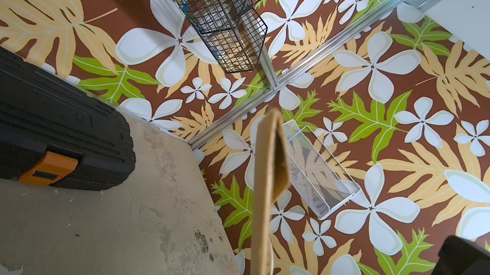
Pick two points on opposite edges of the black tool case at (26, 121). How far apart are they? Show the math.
Actual span: about 13.8 cm
Endpoints: (15, 179), (38, 67)
Span in the image = sqrt((38 - 15)^2 + (179 - 67)^2) = 114 px
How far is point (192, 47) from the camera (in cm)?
56.4
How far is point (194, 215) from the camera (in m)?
0.588
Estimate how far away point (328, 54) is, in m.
0.832
